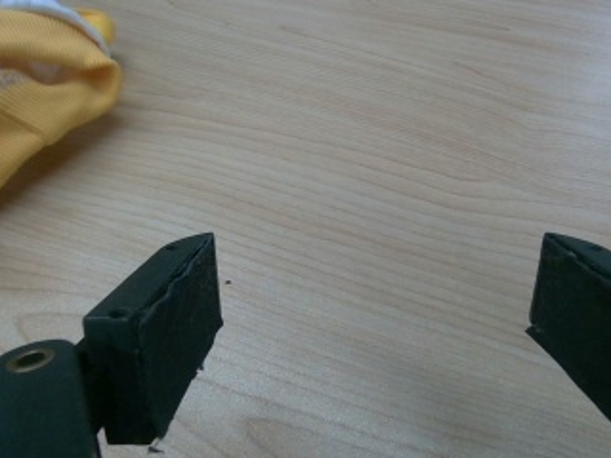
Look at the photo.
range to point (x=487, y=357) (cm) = 13
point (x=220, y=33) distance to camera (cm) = 27
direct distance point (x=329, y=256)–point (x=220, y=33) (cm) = 19
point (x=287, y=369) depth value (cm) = 13
